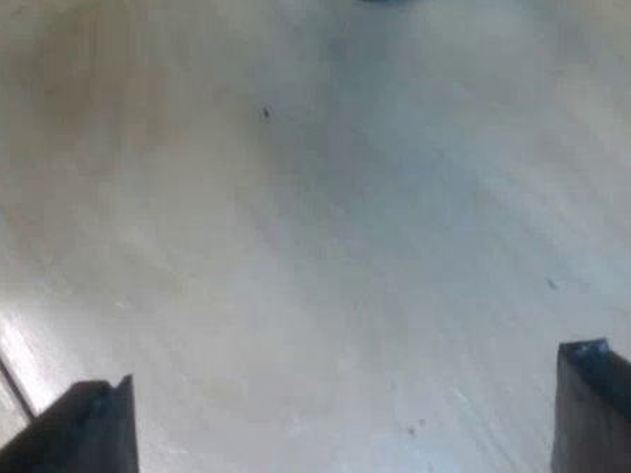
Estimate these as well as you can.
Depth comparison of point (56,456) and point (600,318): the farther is point (600,318).
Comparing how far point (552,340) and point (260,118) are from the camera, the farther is point (260,118).
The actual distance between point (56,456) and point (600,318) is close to 25.3 centimetres.
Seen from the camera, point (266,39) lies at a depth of 36.6 centimetres.
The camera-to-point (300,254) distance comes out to 32.9 centimetres.
